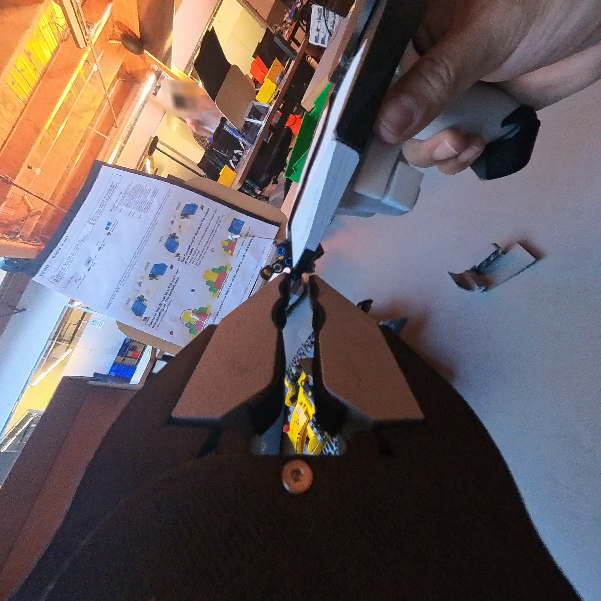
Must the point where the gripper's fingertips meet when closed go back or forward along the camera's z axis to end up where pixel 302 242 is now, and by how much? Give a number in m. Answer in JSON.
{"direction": "back", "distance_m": 0.018}

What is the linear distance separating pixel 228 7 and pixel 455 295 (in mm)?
7504

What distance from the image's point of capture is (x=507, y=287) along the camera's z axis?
20.6cm

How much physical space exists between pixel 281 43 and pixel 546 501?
2.562 meters

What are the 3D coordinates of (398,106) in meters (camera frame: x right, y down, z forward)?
(0.042, -0.083, 0.108)

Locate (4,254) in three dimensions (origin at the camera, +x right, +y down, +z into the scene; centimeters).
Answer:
(-434.1, -68.1, 369.5)

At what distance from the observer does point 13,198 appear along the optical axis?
4.062 metres

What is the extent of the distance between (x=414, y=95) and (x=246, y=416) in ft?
0.453

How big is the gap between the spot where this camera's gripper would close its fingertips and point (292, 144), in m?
4.048

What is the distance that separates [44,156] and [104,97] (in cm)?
168.9

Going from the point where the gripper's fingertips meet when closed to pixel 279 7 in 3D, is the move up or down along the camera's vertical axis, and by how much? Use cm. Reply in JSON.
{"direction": "up", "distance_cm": 505.7}

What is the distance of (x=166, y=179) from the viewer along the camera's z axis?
510mm

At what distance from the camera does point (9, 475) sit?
38.8 centimetres

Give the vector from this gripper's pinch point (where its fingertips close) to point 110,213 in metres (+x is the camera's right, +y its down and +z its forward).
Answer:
(-0.392, -0.165, 0.367)

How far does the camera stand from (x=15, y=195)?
13.391 feet

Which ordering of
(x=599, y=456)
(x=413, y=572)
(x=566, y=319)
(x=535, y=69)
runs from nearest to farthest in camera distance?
(x=413, y=572), (x=535, y=69), (x=599, y=456), (x=566, y=319)

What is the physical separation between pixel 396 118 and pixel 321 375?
11.3 cm

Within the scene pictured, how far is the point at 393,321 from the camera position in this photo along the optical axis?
23.1 cm

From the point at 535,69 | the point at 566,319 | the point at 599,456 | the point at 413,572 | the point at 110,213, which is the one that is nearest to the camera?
the point at 413,572

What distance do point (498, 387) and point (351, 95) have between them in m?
0.209

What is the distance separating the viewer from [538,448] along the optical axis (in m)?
0.156

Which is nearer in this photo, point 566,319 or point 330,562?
point 330,562

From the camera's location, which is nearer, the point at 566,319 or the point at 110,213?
the point at 566,319

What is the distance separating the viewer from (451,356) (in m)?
0.219

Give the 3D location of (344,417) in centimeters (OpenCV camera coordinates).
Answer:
(1.2, 3.2, 6.8)

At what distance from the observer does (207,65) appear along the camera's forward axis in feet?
5.073

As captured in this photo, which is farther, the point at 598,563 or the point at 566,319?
the point at 566,319
